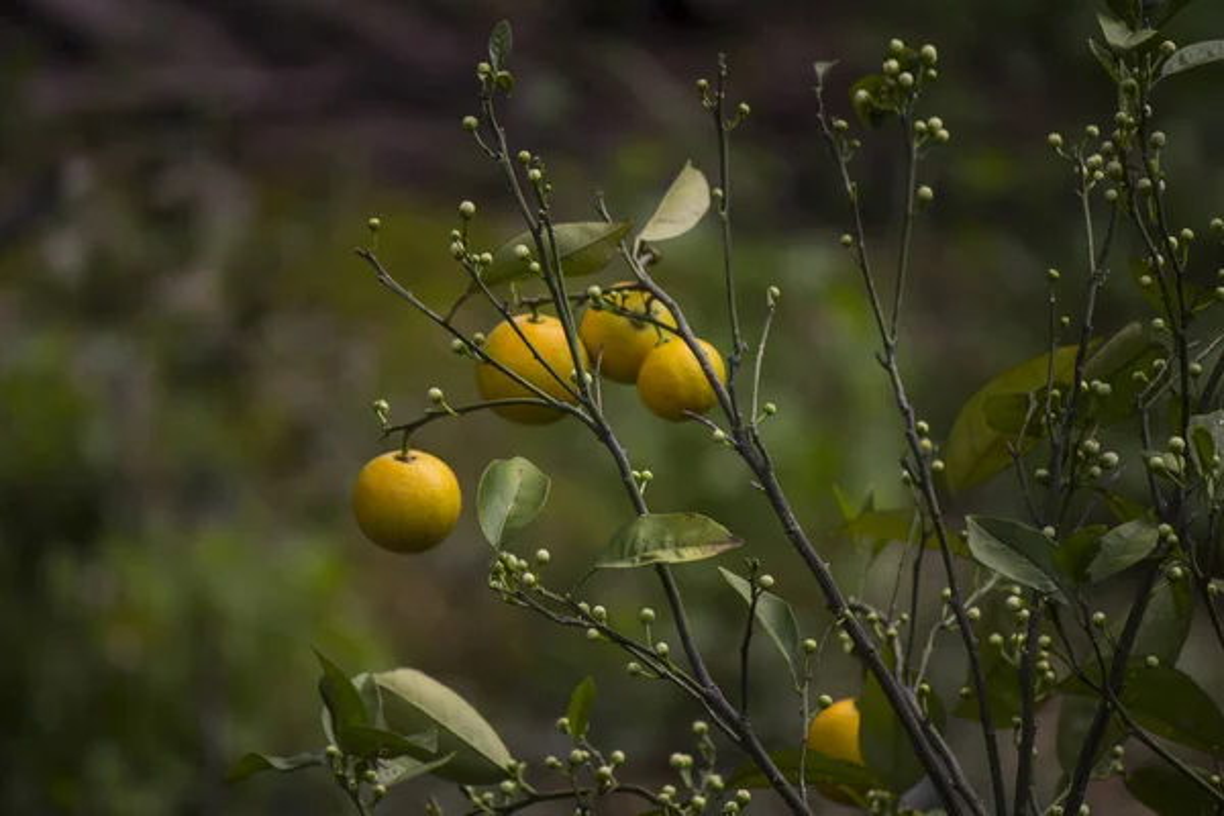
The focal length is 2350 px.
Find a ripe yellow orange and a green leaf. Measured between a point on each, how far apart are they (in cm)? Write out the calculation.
Ripe yellow orange: at (529, 368), depth ≈ 117.4 cm
Green leaf: at (810, 772), depth ≈ 113.5 cm
Difference across the image ≈ 24.0 cm
Depth difference = 117.4 - 113.5 = 3.9 cm
Straight-line distance = √(difference across the image² + depth difference²) = √(24.0² + 3.9²) = 24.3 cm
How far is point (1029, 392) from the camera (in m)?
1.132
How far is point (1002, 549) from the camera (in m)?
1.024
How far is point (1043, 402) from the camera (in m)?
1.136
